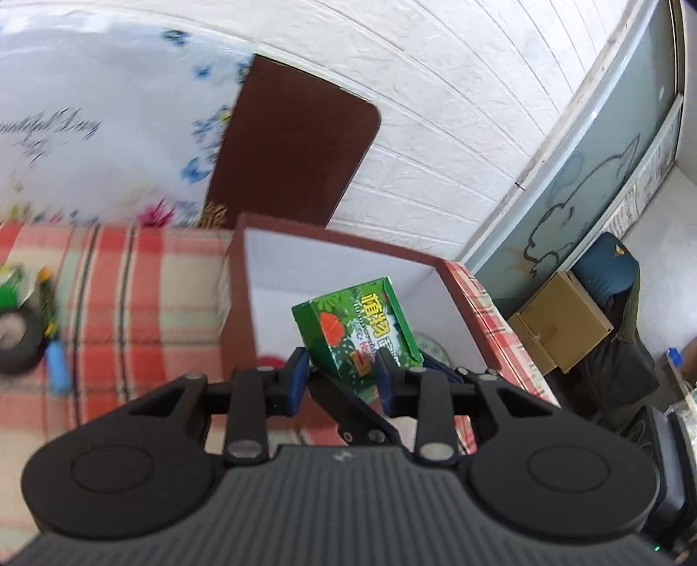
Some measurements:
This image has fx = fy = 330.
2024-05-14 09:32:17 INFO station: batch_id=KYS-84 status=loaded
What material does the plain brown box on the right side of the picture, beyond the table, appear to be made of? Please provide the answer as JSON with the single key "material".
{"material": "cardboard"}
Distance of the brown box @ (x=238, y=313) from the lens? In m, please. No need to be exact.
0.25 meters.
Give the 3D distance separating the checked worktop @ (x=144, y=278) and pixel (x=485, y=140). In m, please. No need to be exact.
0.63 meters.
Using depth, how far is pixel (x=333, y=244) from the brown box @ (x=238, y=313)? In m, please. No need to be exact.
0.14 meters.
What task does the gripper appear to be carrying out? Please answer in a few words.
Moving a held item over a box
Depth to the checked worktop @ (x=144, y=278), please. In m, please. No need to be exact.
0.31 meters.
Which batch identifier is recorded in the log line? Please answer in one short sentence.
The recorded batch identifier is KYS-84.
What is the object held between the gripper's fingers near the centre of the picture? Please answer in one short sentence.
It is a small green package with a red design and yellow lettering.
